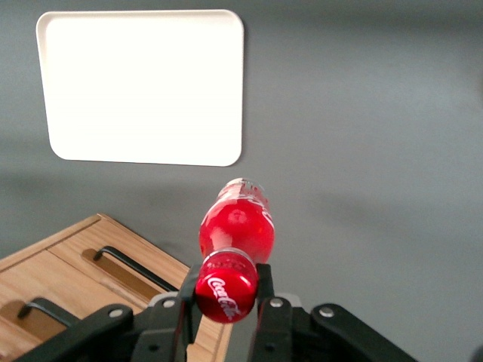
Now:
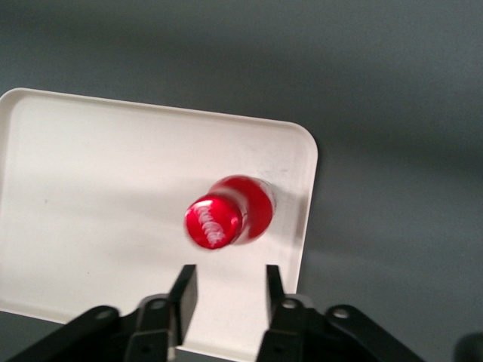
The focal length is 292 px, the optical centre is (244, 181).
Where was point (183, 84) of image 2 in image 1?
out of view
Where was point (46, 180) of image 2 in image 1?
[76, 72]
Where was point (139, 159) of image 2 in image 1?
[132, 49]
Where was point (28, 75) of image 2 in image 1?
[48, 0]
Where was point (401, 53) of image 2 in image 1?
out of view
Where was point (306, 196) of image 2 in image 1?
[239, 57]
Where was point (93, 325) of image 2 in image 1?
on the gripper
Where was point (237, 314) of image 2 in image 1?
[207, 138]
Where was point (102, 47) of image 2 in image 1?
out of view
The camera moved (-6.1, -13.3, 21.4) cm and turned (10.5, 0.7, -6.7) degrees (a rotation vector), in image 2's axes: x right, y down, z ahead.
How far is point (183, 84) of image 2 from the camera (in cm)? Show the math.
In image 1: out of view, so can't triangulate
Estimated depth ≈ 31.5 cm
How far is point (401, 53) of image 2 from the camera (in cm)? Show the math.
In image 1: out of view, so can't triangulate
Estimated depth ≈ 29.4 cm
